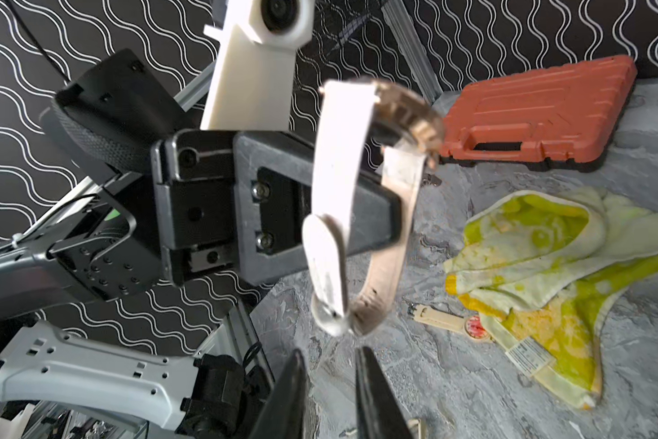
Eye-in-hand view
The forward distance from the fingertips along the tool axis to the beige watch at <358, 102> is 8 millimetres.
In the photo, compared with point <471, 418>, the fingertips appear higher.
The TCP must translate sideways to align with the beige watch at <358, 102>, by 5 millimetres right.
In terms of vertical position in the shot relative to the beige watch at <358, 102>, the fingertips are further down.
